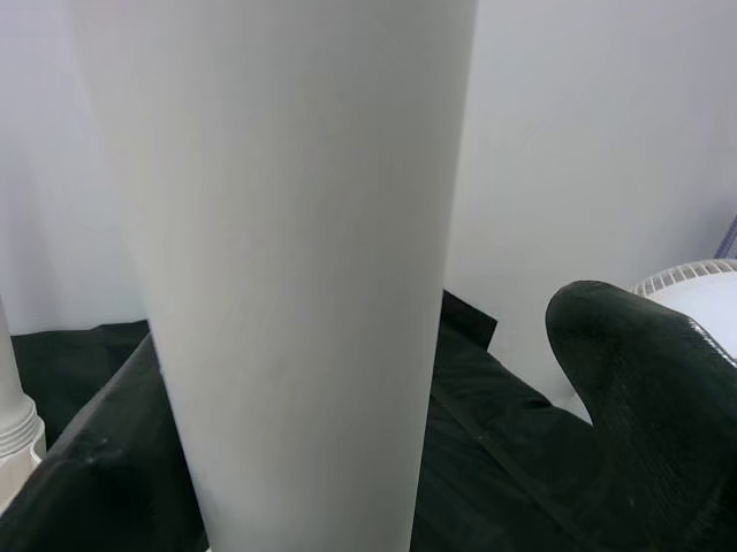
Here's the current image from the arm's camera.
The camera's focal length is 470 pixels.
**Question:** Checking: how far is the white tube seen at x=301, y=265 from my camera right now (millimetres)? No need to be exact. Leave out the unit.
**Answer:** 53

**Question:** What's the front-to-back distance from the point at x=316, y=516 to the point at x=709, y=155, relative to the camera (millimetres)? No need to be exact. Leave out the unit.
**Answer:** 750

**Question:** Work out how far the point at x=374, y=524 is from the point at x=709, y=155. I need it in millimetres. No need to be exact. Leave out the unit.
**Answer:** 982

